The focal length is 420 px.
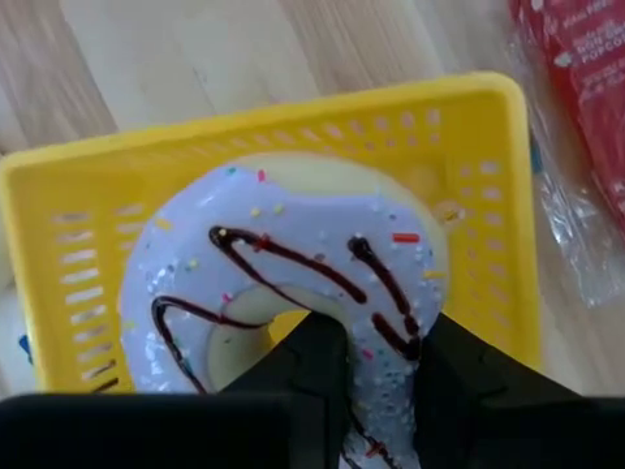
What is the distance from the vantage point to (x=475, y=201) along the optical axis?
122mm

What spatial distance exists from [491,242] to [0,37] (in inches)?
8.99

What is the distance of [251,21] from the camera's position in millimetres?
165

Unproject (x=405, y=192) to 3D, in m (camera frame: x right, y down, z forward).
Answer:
(0.018, -0.008, 0.080)

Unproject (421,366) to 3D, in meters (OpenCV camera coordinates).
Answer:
(0.021, 0.026, 0.081)

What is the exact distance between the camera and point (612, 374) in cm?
14.8

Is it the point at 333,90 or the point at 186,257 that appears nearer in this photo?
the point at 186,257

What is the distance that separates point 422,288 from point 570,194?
0.097 meters

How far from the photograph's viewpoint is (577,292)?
147 millimetres

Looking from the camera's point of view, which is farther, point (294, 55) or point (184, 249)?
point (294, 55)

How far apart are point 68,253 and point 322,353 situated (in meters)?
0.094

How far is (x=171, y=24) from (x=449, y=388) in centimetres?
17.4

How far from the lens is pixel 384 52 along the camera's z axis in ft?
0.504

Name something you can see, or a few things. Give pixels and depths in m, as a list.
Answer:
- yellow basket [242,124]: 0.109 m

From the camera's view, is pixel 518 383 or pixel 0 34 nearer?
pixel 518 383

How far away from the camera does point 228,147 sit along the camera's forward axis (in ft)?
0.406

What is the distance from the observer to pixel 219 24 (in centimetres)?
16.9

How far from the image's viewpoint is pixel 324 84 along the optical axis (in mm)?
161
